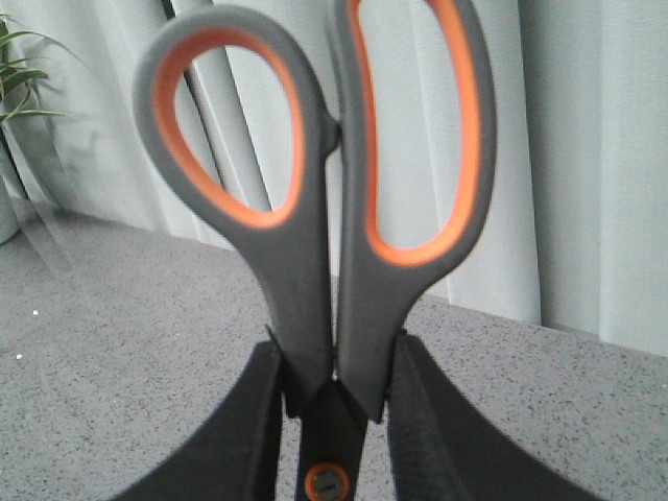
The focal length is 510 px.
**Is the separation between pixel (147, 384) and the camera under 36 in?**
yes

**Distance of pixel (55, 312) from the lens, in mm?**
557 mm.

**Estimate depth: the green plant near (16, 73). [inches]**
That's 26.9 in.

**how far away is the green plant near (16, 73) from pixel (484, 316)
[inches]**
Just about 26.4 in.

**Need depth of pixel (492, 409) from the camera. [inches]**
13.1 in or so.

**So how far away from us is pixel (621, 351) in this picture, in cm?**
It's about 35.8 cm away.

